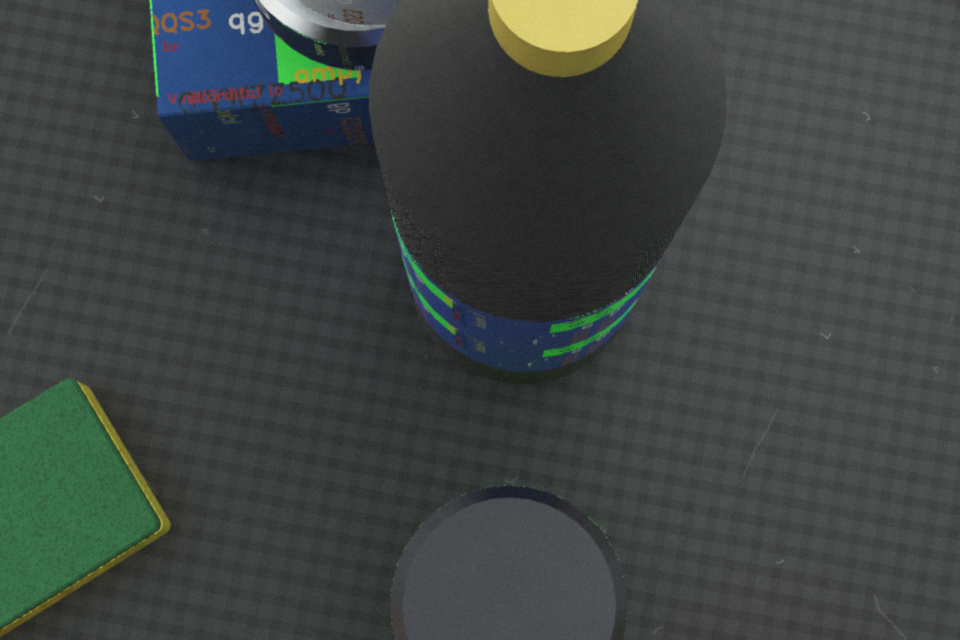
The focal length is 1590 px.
is the bottle at (540, 166) more distant from the lens than the spot at pixel (138, 301)
Yes or no?
No.

is the spot at pixel (780, 431) more distant from the lens than the spot at pixel (520, 57)
Yes or no?
Yes.

is the spot at pixel (285, 5) more distant from the lens than the spot at pixel (747, 282)
Yes or no?
No.

Distance, the bottle at (540, 166) to the spot at pixel (225, 257)? Reply in plain English.
My estimate is 29.0 cm.

Depth to the spot at pixel (601, 513), please. Reply in plain English.
Somewhere near 60.5 cm.

Where along the depth axis is the spot at pixel (225, 257), counting from the camera? Reply in plain English.
62.0 cm or so.

What is the direct line distance between the spot at pixel (780, 431) and the spot at pixel (747, 282)? Reply in plain English.
Close to 5.9 cm.

